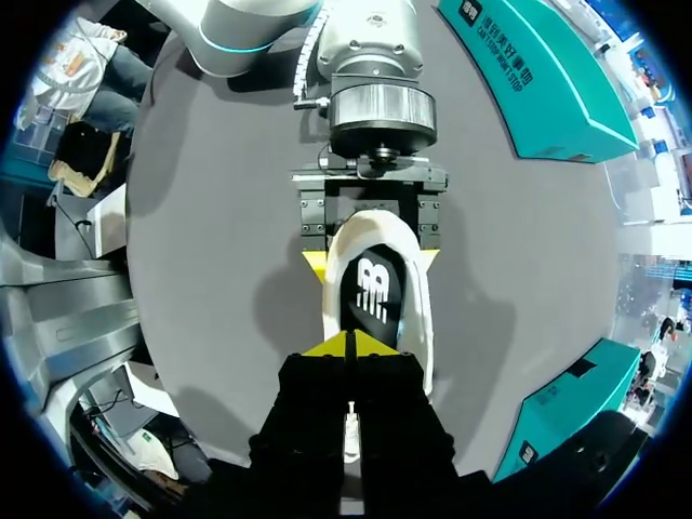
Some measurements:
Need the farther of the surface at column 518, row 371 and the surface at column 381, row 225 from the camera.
the surface at column 518, row 371

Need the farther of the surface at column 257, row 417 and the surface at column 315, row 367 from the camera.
the surface at column 257, row 417

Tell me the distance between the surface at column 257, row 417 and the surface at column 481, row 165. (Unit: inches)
about 18.1 inches

